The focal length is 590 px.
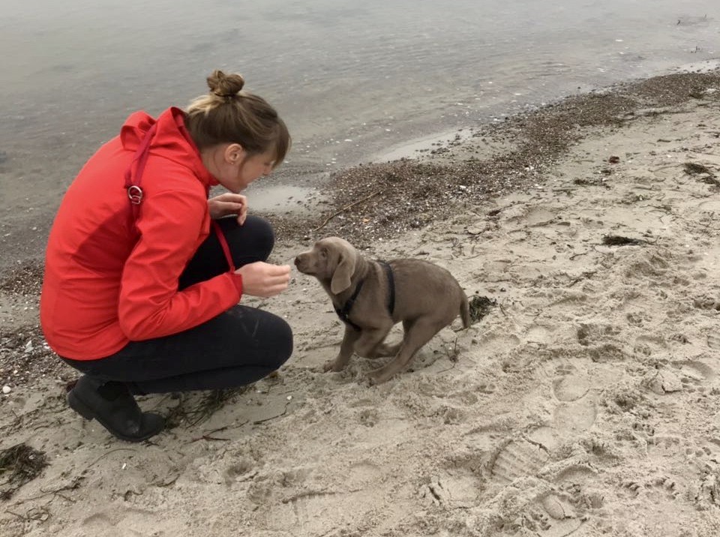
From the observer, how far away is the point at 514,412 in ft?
10.7

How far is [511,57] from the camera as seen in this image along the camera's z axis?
11562mm

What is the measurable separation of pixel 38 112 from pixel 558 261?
27.9 feet

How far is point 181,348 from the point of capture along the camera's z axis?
10.4 ft

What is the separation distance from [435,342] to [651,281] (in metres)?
1.63

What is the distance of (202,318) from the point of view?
297 cm

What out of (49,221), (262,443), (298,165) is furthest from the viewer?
(298,165)

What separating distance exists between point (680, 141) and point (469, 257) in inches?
141

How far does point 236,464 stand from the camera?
313cm

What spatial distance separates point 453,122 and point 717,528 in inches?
275

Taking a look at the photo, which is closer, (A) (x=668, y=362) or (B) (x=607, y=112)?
(A) (x=668, y=362)

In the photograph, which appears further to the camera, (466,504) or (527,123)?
(527,123)

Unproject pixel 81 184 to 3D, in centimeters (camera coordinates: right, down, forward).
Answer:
(-132, -40, 280)

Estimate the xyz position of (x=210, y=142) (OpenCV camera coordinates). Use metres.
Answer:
(-0.73, -0.61, 2.87)

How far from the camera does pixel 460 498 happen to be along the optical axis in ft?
9.20

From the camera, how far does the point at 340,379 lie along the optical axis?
151 inches

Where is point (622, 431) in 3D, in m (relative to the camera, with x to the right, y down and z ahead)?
(1.35, 0.84, 3.04)

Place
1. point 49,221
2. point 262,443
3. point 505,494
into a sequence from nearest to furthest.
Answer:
1. point 505,494
2. point 262,443
3. point 49,221

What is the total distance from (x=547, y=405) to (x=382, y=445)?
947 mm

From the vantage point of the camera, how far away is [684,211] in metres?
5.11

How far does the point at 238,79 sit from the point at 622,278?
10.0 feet

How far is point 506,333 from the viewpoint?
3.94 metres

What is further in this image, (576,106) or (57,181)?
(576,106)
